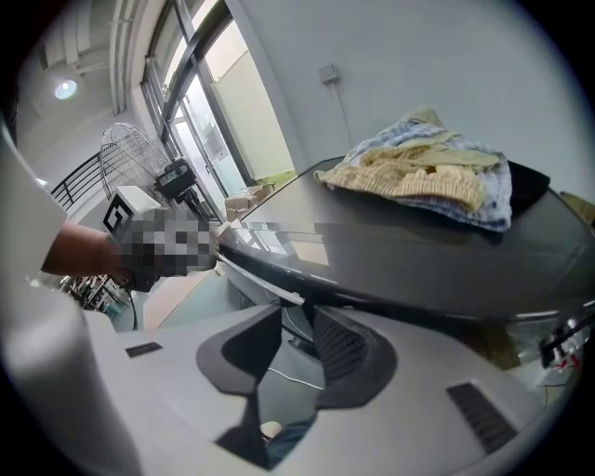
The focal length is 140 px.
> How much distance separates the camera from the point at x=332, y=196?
The camera is 19.2 cm from the point at x=332, y=196.
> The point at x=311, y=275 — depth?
Close to 10.4 cm.
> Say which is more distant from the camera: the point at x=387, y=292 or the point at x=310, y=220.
The point at x=310, y=220 is farther.
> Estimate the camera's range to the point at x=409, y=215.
10.8 cm from the camera.
